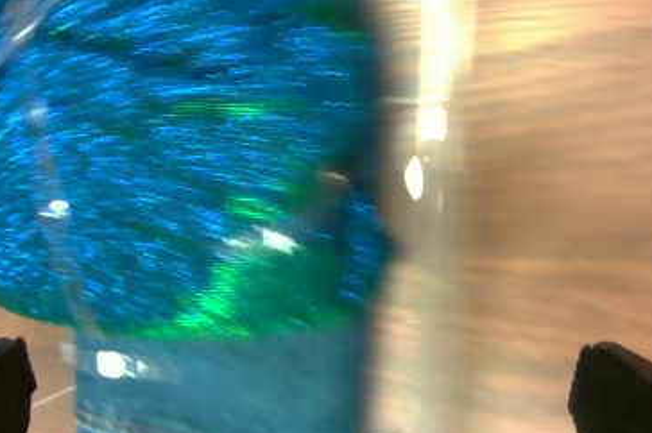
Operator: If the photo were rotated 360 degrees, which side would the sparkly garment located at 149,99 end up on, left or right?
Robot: Left.
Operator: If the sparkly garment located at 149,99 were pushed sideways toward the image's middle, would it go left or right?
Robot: Right.
